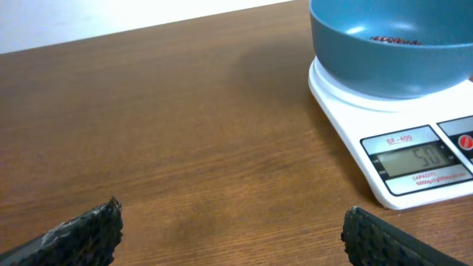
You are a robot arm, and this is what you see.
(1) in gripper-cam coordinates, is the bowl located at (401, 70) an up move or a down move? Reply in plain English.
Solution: Go up to aim at the bowl.
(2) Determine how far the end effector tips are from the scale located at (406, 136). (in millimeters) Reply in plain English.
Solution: 194 mm.
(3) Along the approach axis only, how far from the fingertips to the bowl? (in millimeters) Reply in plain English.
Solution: Roughly 114 mm ahead of the tips.
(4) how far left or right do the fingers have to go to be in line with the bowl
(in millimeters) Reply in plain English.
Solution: My estimate is 127 mm to the right.
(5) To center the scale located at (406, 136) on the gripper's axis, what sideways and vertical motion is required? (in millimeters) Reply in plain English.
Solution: The gripper should go 152 mm to the right and 23 mm down.
